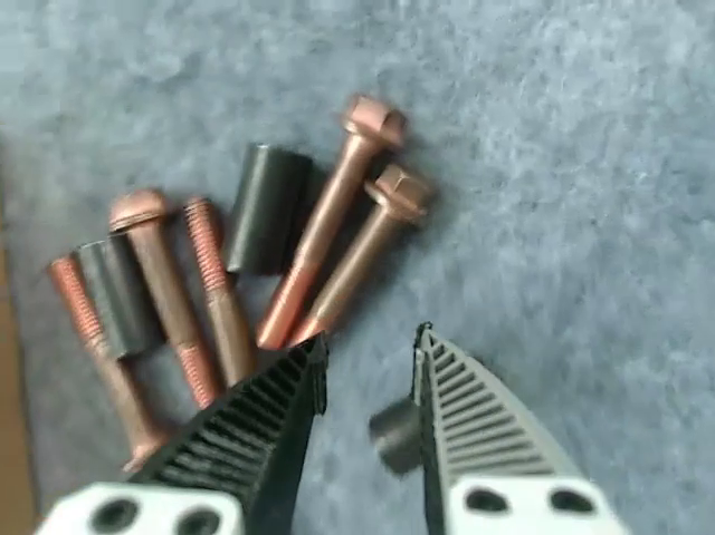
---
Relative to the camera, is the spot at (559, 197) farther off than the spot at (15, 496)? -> No.
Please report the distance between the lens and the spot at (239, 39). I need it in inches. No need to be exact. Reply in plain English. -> Its depth is about 6 inches.
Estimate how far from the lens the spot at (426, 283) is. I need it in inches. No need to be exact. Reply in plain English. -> Looks like 6 inches.
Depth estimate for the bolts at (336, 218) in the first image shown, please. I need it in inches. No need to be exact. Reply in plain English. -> The camera is 5 inches from the bolts at (336, 218) in the first image shown.
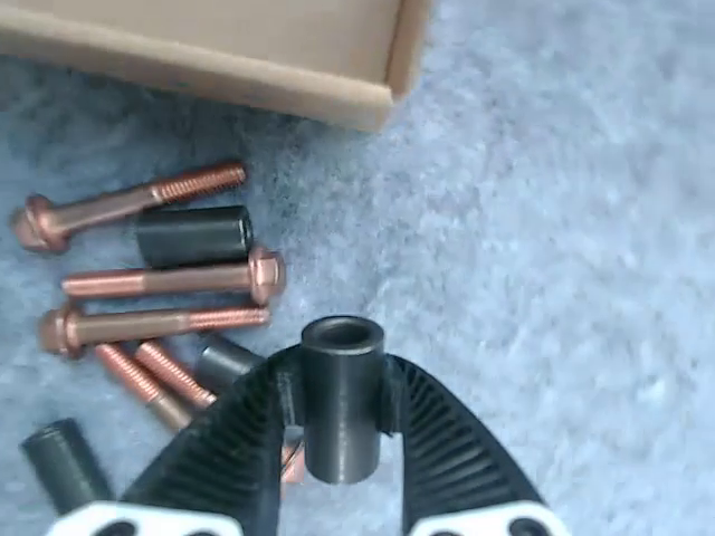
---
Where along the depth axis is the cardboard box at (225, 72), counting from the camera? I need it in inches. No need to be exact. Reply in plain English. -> 5 inches, roughly.
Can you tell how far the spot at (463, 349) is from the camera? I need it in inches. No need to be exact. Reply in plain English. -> 7 inches, roughly.
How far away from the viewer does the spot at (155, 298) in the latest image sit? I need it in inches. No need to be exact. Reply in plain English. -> Its depth is about 7 inches.
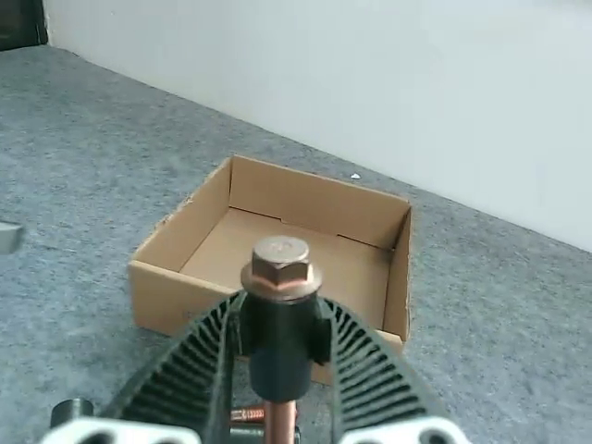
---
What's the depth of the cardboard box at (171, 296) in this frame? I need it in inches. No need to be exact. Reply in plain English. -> Maybe 9 inches.
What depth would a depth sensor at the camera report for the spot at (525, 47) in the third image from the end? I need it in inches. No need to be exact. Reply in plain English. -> 5 inches.
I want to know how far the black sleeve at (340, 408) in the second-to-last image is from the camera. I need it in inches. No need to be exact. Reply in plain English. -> 4 inches from the camera.
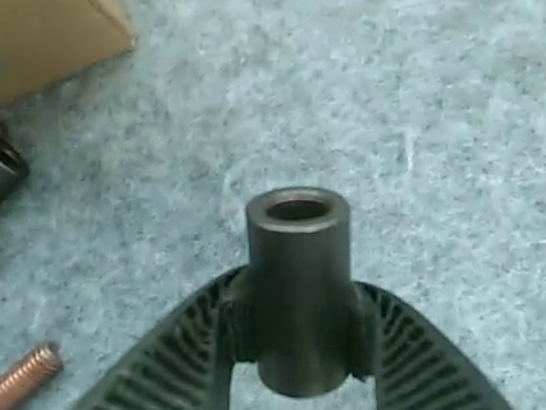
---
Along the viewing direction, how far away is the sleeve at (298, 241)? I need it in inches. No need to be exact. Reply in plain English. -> It's about 4 inches away.
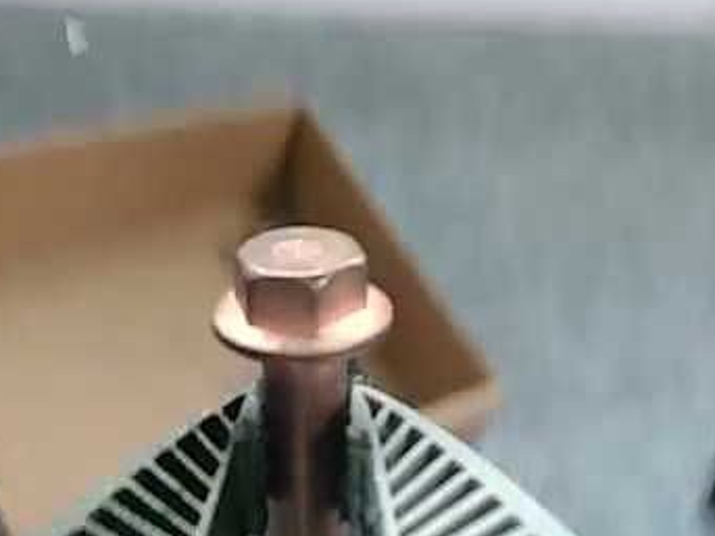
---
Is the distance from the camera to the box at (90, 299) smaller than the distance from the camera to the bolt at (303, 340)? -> No.
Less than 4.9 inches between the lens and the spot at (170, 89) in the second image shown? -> No.
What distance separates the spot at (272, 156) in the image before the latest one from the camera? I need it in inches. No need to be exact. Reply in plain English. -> Depth: 7 inches.
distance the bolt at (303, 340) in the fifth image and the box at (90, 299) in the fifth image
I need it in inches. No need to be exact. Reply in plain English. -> Straight line: 10 inches.
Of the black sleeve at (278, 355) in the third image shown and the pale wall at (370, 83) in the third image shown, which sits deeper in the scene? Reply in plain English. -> That would be the pale wall.
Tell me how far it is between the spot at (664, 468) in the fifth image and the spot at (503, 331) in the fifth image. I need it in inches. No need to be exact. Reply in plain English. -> About 3 inches.
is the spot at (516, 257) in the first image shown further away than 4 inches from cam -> Yes.
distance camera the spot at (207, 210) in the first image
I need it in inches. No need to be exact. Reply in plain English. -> The camera is 6 inches from the spot at (207, 210) in the first image.
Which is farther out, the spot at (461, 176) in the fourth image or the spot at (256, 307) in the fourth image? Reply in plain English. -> The spot at (461, 176) in the fourth image is deeper.
